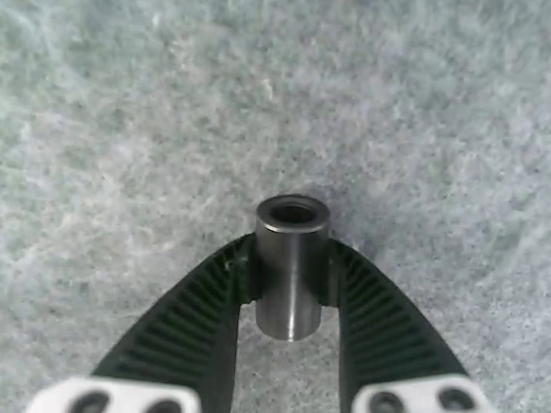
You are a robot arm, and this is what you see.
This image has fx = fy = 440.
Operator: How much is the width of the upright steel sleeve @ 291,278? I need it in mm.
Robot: About 16 millimeters, judging by the image.
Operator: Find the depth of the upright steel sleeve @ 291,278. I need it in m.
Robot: That's 0.109 meters.
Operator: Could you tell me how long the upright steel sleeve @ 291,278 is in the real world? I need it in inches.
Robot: That's around 1.5 inches.
